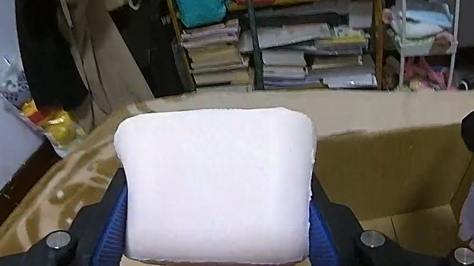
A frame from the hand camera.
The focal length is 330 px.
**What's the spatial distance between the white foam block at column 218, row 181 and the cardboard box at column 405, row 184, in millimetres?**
225 millimetres

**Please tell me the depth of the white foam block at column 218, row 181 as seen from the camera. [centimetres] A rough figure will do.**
10 centimetres

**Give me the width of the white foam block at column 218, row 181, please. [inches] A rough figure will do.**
2 inches

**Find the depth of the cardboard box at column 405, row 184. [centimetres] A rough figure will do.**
24 centimetres

